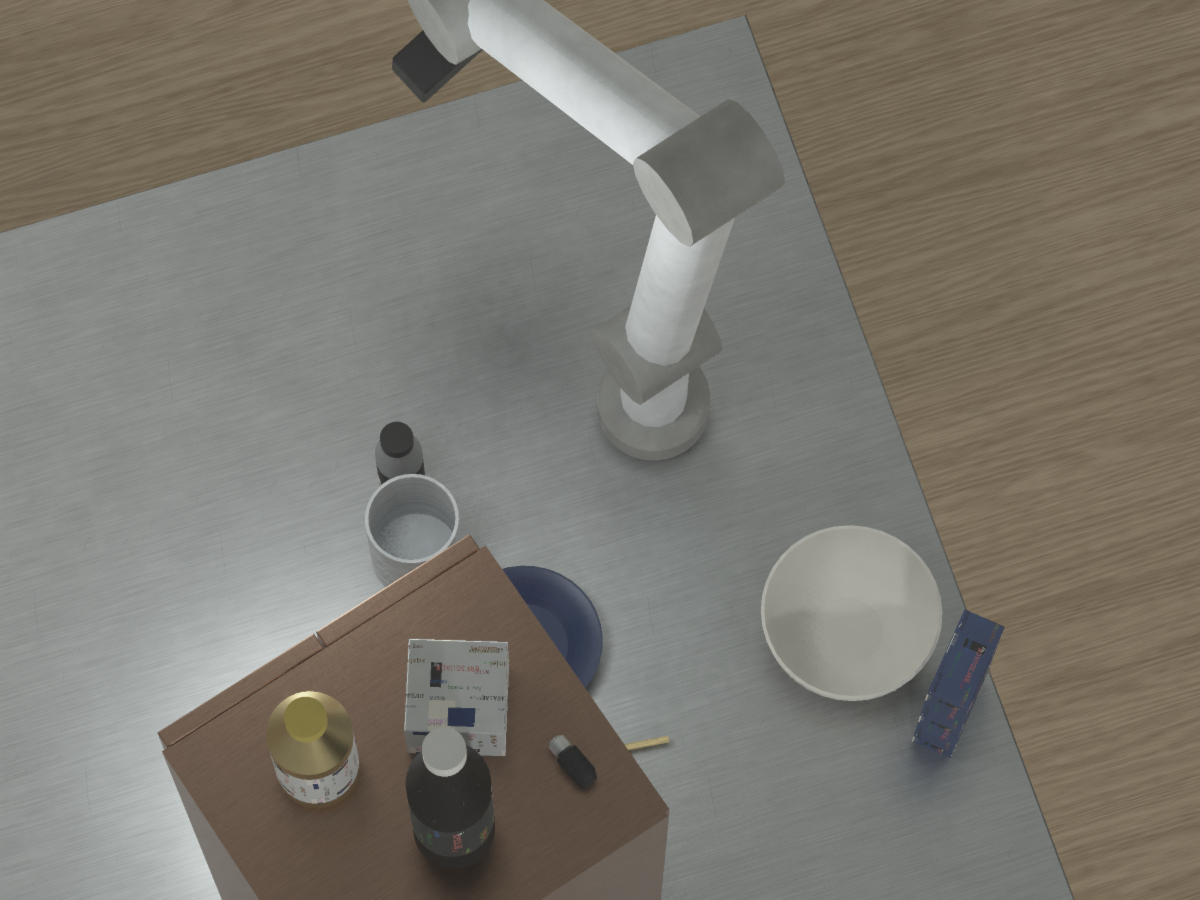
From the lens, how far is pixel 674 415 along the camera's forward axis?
11.432 ft

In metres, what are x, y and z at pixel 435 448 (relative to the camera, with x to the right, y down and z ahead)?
(-0.153, -0.001, 3.525)

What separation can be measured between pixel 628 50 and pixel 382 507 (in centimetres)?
53.8

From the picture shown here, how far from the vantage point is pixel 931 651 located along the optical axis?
3394 millimetres

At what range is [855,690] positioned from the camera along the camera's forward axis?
342.6 cm

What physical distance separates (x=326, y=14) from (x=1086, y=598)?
1.176 meters

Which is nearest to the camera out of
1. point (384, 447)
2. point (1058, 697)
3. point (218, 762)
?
point (218, 762)

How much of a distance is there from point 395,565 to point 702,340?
0.341 metres

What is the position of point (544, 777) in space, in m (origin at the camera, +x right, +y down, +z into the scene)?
(-0.041, 0.242, 2.801)

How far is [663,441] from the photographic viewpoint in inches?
137.47

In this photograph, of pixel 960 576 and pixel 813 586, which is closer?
pixel 813 586

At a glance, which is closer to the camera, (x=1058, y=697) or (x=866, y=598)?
(x=866, y=598)

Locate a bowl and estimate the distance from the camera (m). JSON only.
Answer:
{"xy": [851, 613], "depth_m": 3.471}

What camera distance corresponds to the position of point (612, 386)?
138.16 inches

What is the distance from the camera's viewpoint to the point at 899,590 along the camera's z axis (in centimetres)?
346.1

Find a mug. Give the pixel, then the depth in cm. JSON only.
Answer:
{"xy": [409, 524], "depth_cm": 349.6}

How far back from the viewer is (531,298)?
140.75 inches

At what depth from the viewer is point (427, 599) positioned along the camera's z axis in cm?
284.6

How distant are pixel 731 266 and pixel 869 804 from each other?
53.5 centimetres
